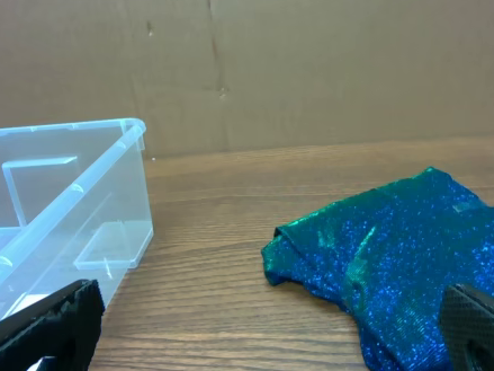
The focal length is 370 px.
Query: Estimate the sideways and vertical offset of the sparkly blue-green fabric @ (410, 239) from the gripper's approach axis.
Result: right: 124 mm, down: 124 mm
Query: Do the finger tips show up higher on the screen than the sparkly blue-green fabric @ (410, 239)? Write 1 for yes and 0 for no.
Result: 0
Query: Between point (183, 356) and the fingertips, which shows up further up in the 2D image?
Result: the fingertips
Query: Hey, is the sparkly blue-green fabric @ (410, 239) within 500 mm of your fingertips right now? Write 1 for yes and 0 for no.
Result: 1
